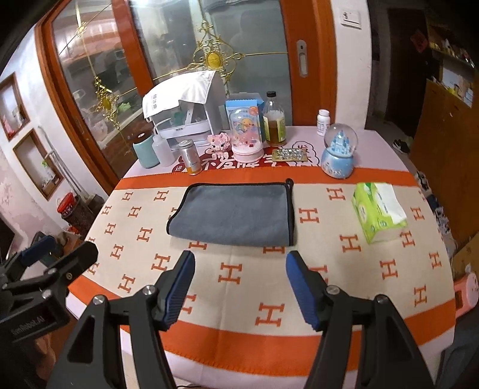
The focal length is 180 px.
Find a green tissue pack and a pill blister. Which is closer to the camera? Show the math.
Green tissue pack: at (378, 212), depth ≈ 31.0 cm
Pill blister: at (290, 155), depth ≈ 57.5 cm
Compare the depths: 31.0 < 57.5
Answer: green tissue pack
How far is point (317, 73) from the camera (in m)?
0.542
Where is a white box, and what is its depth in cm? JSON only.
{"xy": [182, 113], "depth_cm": 61.9}
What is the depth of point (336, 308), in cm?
6.5
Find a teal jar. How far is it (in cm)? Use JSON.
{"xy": [145, 151], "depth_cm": 63.2}
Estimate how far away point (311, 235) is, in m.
0.380
